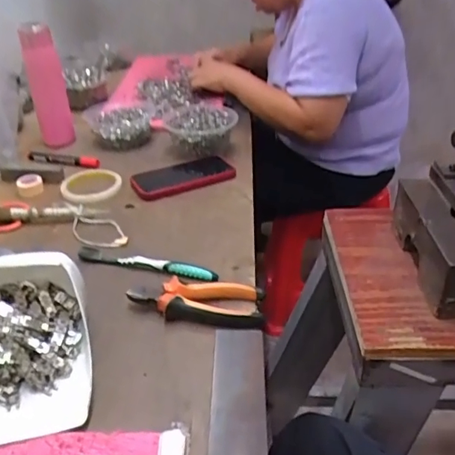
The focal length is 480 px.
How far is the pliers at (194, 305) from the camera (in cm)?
54.1
